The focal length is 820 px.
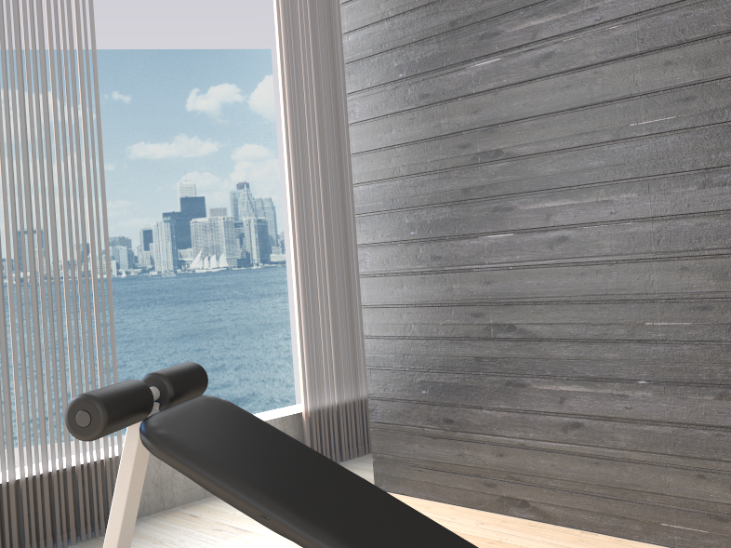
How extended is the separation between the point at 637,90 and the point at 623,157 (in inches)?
8.2

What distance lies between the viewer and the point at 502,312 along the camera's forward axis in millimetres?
2951

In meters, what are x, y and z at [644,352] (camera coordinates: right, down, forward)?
(0.86, 0.24, 2.60)

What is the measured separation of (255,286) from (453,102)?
98.2ft

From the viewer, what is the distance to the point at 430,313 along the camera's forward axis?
318cm

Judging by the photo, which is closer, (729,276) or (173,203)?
(729,276)

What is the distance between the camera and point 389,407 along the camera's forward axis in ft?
11.0

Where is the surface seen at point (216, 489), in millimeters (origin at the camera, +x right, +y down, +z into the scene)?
(-251, 362, 1391)

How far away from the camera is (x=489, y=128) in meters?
2.94

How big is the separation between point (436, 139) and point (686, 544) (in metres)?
1.60

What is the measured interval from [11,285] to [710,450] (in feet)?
7.61

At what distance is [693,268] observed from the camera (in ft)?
8.12

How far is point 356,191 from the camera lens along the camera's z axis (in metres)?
3.41

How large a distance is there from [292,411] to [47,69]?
30133mm

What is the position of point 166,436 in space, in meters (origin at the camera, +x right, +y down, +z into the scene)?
(-0.34, 0.28, 1.43)

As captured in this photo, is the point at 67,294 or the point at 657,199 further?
the point at 67,294

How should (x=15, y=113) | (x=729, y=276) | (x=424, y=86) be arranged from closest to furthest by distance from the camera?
(x=729, y=276) → (x=15, y=113) → (x=424, y=86)

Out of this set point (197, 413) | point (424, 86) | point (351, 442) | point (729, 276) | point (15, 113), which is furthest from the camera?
point (351, 442)

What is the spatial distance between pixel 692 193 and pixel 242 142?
102 ft

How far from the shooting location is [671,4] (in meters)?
2.47

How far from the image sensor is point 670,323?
8.32 feet

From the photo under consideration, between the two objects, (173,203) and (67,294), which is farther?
(173,203)

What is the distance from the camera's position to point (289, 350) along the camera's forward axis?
32940 millimetres
